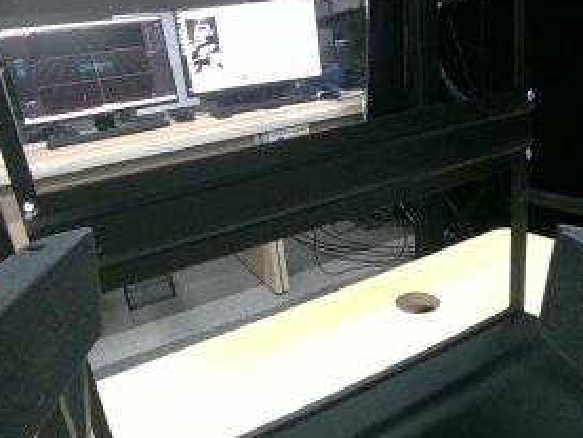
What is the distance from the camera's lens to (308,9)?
6.603 feet

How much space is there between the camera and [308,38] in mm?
2041

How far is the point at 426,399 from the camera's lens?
0.314 meters

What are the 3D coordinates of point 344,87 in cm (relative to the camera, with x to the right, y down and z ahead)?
(24.1, -60.6, 209.4)

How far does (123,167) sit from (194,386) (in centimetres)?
111.5

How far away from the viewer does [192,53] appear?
182.0cm

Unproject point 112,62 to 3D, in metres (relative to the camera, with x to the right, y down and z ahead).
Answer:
(-0.659, -0.577, 1.647)

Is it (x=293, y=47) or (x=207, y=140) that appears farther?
(x=293, y=47)

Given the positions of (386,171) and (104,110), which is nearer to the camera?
(386,171)

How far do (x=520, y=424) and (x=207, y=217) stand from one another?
0.747ft

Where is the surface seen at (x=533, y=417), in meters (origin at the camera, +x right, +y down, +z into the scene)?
(0.150, 0.123, 0.288)

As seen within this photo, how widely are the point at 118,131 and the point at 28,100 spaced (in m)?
0.345

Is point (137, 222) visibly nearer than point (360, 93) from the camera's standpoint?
Yes

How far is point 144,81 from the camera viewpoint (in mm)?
1718

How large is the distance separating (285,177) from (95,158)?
119.2 cm

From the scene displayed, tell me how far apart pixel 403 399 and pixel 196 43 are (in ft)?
5.867

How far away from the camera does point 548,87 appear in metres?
1.162

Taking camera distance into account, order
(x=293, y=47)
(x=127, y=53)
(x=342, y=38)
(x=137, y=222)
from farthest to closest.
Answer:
(x=342, y=38) → (x=293, y=47) → (x=127, y=53) → (x=137, y=222)

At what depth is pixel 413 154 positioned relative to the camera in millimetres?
291

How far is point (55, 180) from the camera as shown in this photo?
1294 mm

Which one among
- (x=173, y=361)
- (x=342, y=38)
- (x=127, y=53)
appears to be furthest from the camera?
(x=342, y=38)

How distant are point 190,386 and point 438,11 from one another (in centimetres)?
129.7

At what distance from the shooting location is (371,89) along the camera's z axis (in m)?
1.442
